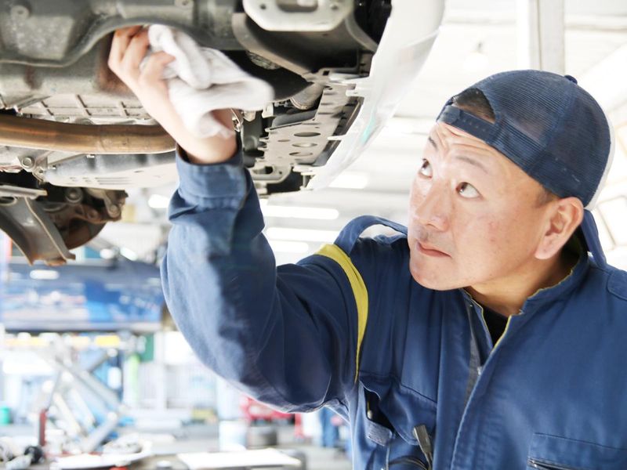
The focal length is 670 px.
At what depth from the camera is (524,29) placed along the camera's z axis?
269cm

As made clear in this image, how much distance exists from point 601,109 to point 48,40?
44.4 inches

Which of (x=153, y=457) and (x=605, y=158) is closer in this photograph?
(x=605, y=158)

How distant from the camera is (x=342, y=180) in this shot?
825 cm

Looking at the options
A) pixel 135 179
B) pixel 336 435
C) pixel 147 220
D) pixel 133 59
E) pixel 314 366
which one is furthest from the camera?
pixel 147 220

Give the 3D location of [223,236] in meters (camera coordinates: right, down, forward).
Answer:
(-0.13, 0.00, 1.00)

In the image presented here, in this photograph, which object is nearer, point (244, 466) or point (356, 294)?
point (356, 294)

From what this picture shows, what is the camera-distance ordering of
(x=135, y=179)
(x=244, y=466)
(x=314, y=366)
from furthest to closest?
(x=244, y=466) → (x=135, y=179) → (x=314, y=366)

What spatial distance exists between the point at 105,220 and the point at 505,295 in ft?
5.21

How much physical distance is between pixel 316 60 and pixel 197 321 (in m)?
0.51

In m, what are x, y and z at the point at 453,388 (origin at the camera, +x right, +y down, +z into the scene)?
(0.30, 0.33, 1.46)

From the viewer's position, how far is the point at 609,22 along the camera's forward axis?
4.29 m

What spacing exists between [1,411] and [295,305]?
30.5 feet

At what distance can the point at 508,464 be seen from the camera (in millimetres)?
1381

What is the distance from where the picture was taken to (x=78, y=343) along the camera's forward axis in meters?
8.29

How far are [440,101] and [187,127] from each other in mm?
5191

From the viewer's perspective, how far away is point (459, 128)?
4.65 ft

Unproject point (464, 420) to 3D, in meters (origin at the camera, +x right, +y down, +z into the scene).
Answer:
(0.31, 0.38, 1.39)

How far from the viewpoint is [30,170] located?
1816mm

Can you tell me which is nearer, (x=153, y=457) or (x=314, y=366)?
(x=314, y=366)

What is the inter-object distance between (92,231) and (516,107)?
1.85 meters

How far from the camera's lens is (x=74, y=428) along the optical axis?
7.28 metres

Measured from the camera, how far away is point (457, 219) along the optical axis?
1379mm
